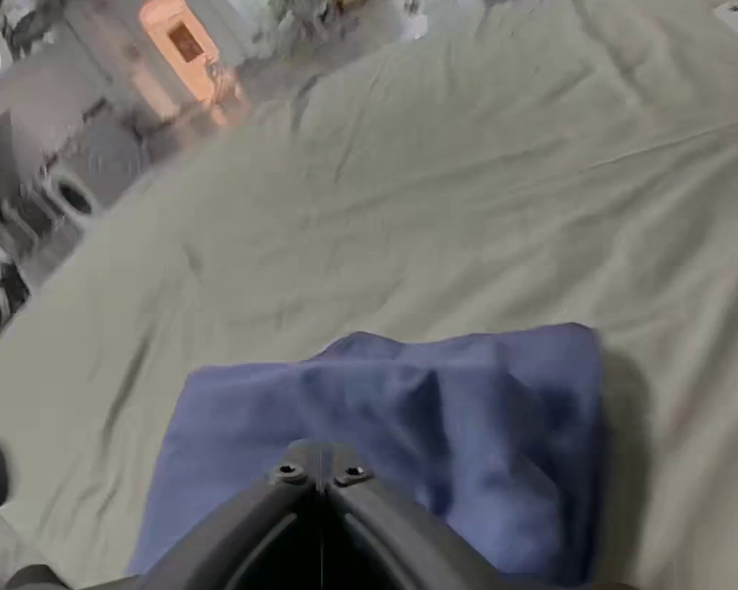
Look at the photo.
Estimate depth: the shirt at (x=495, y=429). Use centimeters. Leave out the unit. 15.7
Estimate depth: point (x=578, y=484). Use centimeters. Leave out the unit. 15.8
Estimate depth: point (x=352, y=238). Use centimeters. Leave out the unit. 37.9
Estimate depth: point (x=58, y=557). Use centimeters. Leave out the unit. 24.9
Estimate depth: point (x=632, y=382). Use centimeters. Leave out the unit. 18.4
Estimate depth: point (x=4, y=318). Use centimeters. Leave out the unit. 128.1
